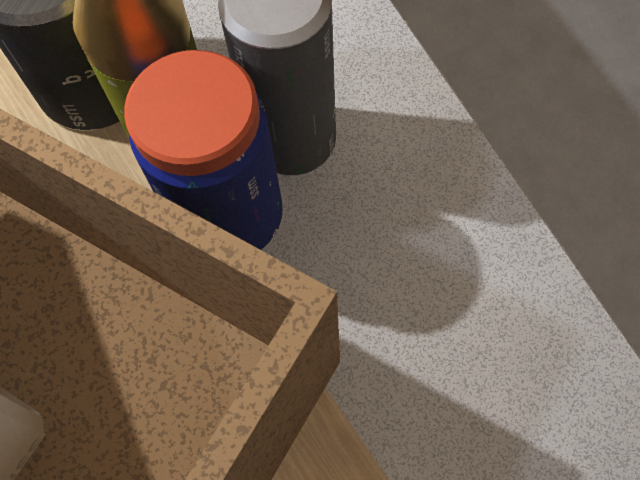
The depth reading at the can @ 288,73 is 372 millimetres.
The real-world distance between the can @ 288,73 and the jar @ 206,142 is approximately 58 millimetres.
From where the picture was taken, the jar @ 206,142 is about 343 millimetres away.
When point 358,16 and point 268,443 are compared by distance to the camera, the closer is point 268,443.
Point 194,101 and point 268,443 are 156 millimetres apart.
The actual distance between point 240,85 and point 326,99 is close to 72 millimetres.
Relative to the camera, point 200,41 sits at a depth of 514 millimetres.
